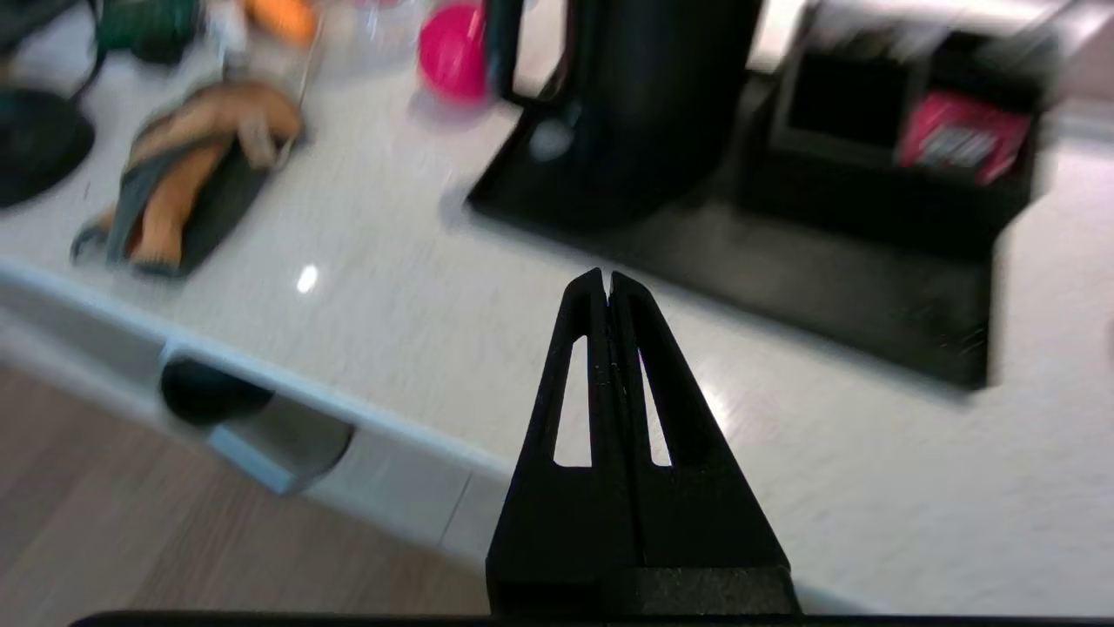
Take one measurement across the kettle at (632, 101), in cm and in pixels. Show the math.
Actual size ≈ 16.2 cm
Opposite edges: (508, 101), (737, 101)
Size in the image = 737 - 508 = 229 px
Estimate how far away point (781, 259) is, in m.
0.40
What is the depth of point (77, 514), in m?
1.29
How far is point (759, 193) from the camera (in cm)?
41.7
